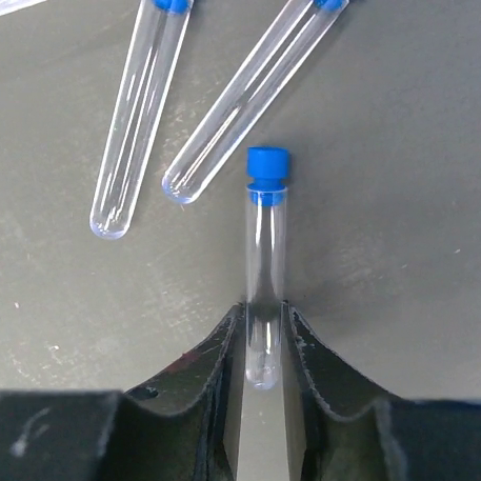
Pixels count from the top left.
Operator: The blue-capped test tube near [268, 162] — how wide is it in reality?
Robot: 0.5 inches
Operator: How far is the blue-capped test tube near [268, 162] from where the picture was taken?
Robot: 4.9 inches
